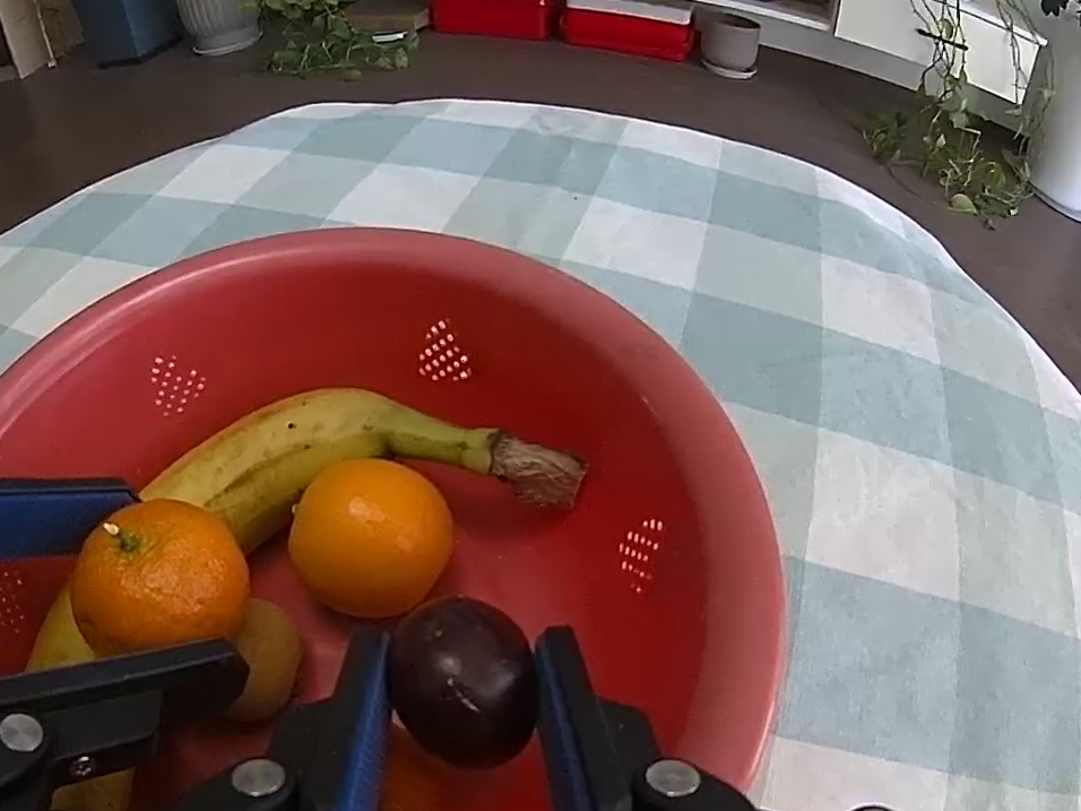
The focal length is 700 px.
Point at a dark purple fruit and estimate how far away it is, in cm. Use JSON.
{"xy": [459, 659], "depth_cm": 10.8}
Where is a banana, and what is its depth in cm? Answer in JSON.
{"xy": [252, 471], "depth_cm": 17.1}
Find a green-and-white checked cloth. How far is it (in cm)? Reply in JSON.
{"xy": [1006, 659], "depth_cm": 15.1}
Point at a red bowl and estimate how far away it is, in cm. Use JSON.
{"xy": [660, 568], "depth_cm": 14.0}
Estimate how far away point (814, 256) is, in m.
0.26
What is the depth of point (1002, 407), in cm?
20.9
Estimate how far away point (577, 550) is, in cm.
17.2
